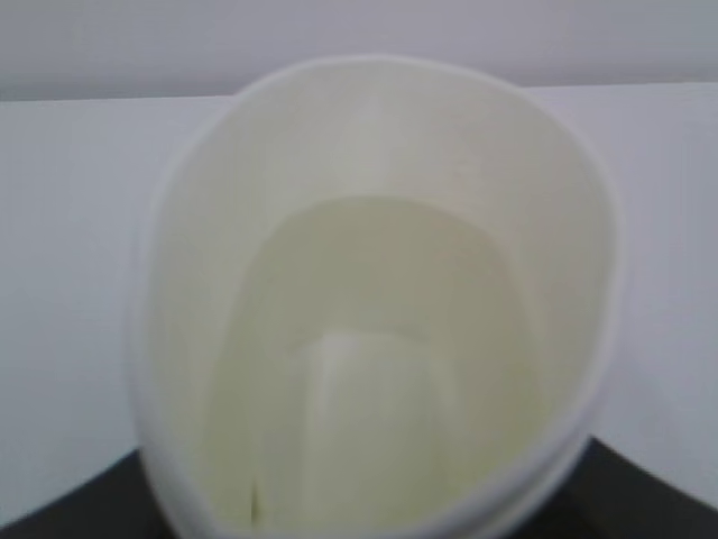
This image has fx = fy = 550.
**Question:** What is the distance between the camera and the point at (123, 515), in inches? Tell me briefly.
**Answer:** Maybe 2.5in.

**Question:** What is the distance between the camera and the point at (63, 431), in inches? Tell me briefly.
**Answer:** Maybe 7.2in.

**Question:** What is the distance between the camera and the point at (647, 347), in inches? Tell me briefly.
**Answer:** Maybe 8.2in.

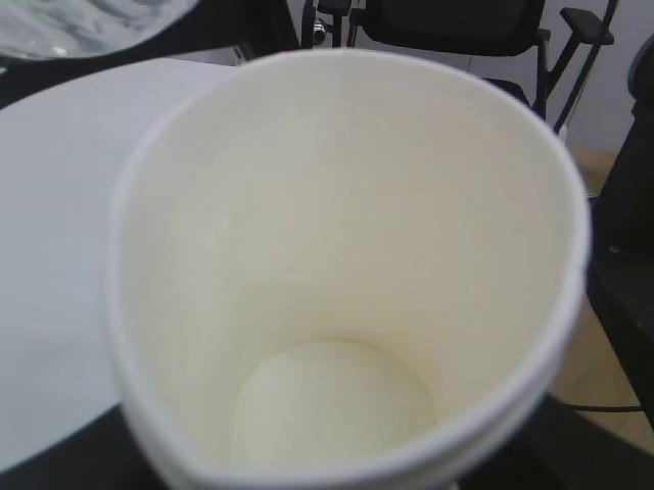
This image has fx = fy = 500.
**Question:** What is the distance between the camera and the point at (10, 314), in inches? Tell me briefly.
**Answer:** Maybe 13.2in.

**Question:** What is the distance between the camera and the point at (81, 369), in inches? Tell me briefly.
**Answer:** Maybe 12.1in.

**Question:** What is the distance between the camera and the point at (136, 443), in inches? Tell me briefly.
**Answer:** Maybe 2.8in.

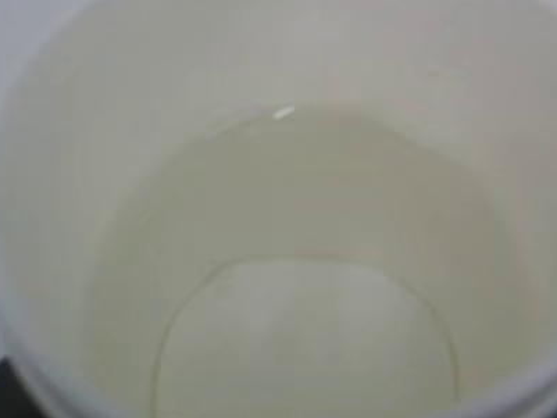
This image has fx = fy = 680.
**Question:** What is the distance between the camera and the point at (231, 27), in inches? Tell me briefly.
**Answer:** Maybe 4.0in.

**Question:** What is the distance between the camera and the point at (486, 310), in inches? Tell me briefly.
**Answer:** Maybe 4.3in.

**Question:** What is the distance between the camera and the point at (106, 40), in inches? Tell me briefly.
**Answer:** Maybe 3.5in.

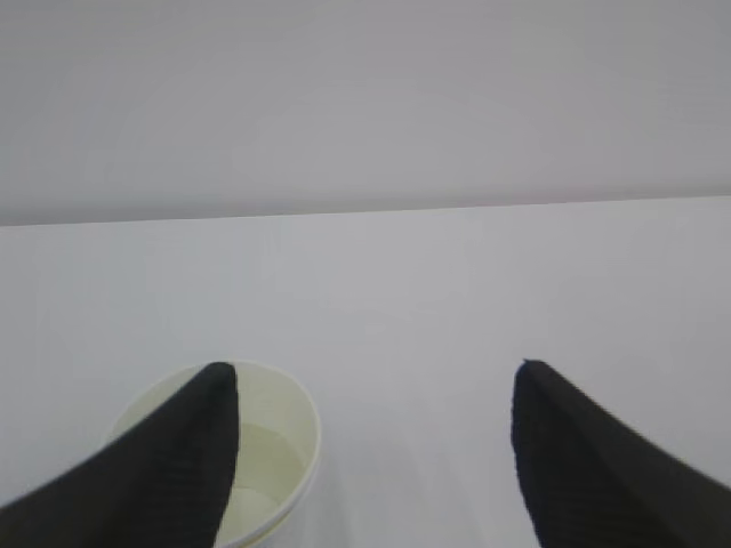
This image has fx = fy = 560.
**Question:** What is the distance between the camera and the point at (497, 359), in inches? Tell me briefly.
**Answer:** Maybe 13.5in.

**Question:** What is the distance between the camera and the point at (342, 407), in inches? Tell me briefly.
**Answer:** Maybe 12.0in.

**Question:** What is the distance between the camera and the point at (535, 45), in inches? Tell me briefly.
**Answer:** Maybe 17.5in.

